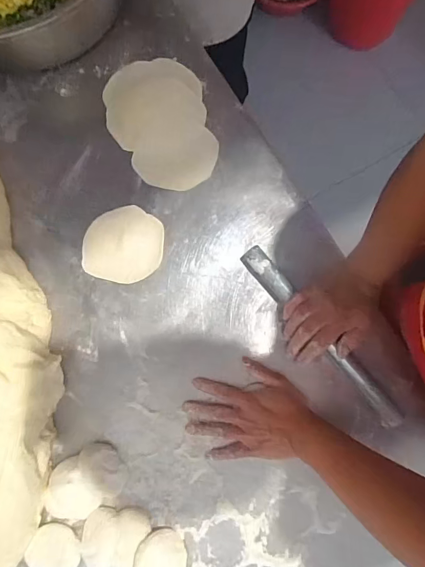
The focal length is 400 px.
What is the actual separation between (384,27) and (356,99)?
263 millimetres

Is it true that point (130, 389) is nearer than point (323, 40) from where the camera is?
Yes

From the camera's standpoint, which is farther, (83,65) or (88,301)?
(83,65)

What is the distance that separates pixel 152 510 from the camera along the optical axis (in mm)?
502

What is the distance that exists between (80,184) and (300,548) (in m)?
0.58

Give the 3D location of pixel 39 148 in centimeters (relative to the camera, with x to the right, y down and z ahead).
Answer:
(-26.8, -20.9, 61.5)

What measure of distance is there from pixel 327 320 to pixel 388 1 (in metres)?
1.53

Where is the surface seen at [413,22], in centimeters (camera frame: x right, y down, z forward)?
(80.0, -103.5, 157.4)

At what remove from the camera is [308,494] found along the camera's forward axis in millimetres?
508

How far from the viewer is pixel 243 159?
595 mm

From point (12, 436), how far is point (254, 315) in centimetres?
33.6

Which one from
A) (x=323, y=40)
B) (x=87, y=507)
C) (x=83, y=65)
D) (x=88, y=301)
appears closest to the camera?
(x=87, y=507)

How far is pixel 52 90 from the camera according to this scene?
2.063 ft

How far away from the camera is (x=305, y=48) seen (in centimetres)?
159.4

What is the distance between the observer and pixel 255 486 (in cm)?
51.4

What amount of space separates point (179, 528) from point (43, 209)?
47.5 centimetres

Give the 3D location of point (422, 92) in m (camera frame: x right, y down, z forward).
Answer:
(0.888, -0.804, 1.674)

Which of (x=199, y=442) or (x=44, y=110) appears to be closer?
(x=199, y=442)

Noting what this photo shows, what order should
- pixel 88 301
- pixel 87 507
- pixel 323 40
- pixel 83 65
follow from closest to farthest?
pixel 87 507, pixel 88 301, pixel 83 65, pixel 323 40

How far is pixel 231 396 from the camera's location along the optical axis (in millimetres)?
515

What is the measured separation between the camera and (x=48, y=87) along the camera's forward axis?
62.8cm

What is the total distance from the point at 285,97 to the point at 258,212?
134.3 centimetres

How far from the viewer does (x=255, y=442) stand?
1.629 ft
